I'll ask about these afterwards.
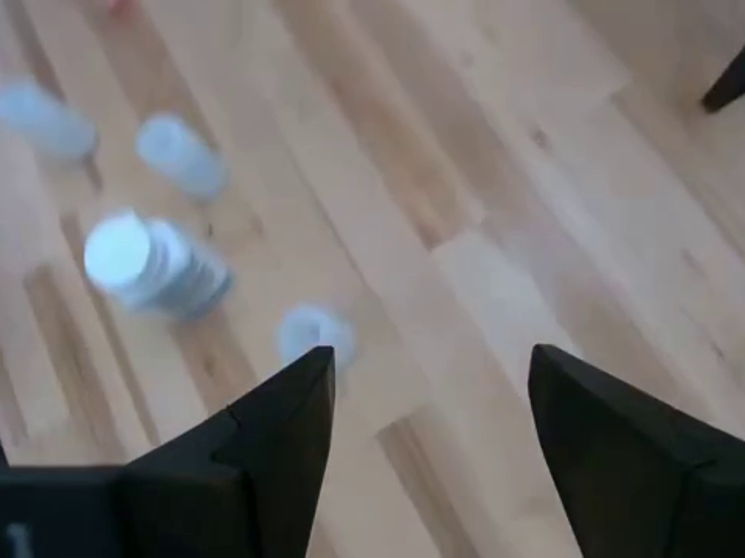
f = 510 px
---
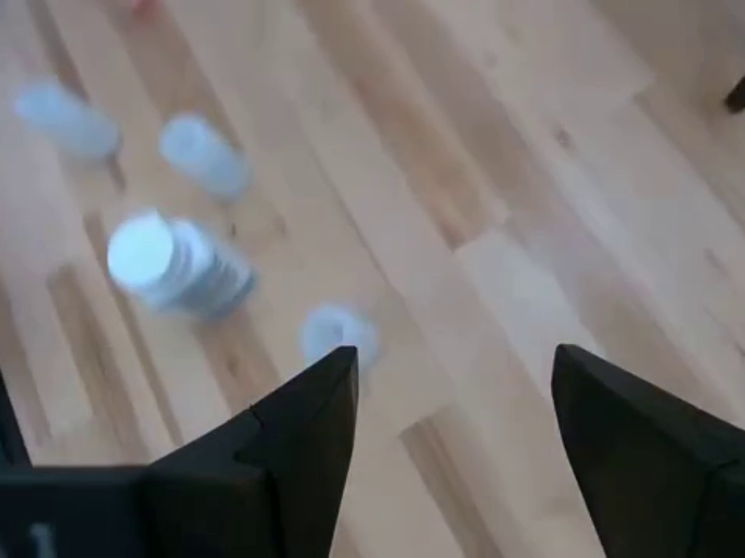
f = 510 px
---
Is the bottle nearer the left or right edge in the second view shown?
Left
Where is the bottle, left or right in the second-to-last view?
Left
